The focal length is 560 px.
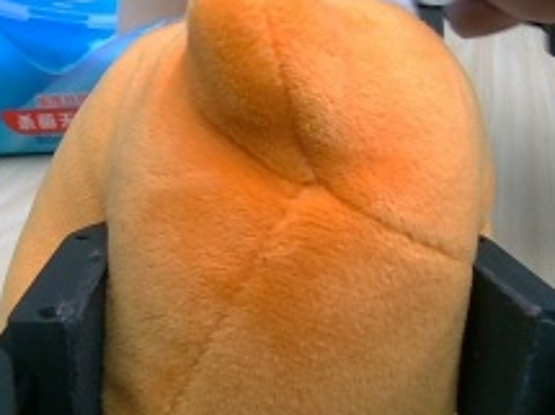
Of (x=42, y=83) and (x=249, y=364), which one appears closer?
(x=249, y=364)

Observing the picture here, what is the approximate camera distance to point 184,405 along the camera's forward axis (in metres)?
0.07

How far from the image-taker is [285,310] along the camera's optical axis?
7.2 cm

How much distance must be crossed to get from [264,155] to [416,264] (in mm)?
25

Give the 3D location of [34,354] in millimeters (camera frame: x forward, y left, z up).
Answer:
(66, 30, -18)

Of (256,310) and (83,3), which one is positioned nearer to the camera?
(256,310)

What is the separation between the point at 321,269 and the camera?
7.3 centimetres

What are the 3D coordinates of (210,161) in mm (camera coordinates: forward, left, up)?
(77, 9, 6)

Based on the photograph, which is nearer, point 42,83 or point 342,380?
point 342,380

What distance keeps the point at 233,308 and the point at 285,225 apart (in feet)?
0.04

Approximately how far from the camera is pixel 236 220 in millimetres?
75

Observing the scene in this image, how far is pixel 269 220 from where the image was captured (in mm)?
74

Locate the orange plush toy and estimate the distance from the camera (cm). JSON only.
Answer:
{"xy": [282, 235], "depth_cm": 7.4}

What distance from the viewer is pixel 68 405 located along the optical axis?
0.07m

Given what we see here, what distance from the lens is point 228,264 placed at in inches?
2.89

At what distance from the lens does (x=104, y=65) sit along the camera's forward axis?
0.804 ft
